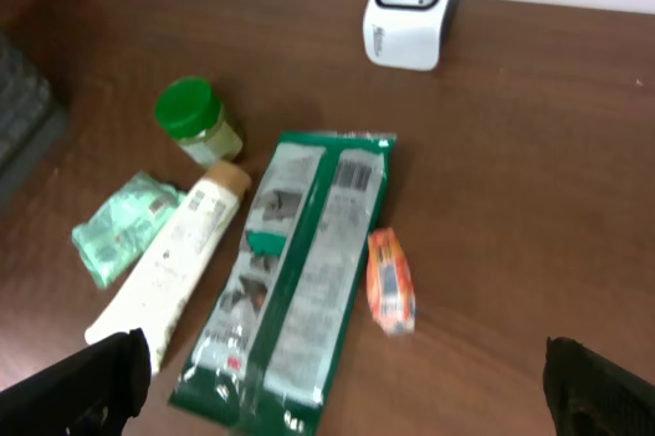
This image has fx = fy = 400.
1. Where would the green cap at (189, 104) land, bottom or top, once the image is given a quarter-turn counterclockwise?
bottom
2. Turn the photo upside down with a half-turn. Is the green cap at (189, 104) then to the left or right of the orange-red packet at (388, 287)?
right
